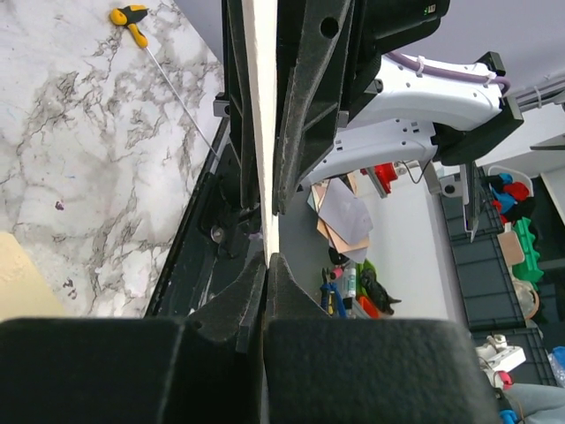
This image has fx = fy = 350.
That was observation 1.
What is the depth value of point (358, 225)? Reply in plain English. Maybe 94.6 cm.
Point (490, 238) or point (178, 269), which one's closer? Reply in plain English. Point (178, 269).
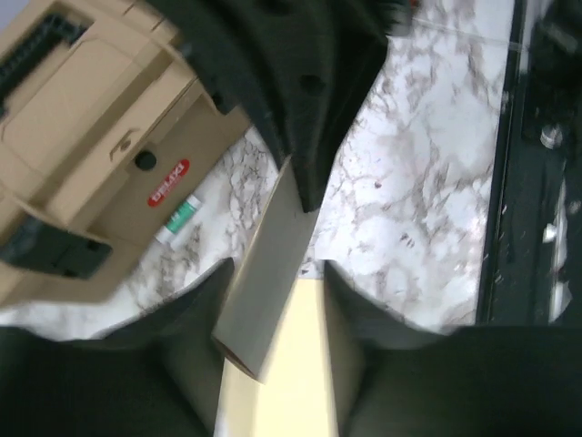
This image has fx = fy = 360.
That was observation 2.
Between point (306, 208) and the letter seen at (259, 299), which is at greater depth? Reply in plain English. Point (306, 208) is the farther one.
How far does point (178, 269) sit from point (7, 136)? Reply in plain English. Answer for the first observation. Close to 23.5 cm.
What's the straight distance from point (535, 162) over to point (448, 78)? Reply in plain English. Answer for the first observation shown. Just about 313.2 cm.
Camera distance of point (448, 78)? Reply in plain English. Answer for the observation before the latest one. 36.2 cm or so.
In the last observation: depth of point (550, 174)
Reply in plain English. 44.1 cm from the camera.
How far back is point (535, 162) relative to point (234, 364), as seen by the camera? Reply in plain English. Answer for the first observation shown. Approximately 277.4 cm.
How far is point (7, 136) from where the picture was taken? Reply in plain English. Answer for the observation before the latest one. It's about 32.7 cm away.
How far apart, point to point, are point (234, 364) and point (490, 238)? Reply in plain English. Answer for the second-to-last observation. About 262.8 cm.
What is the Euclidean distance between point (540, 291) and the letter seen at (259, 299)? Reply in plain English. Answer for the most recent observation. Around 40.4 cm, point to point.
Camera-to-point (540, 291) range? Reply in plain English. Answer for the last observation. 40.5 cm, roughly.
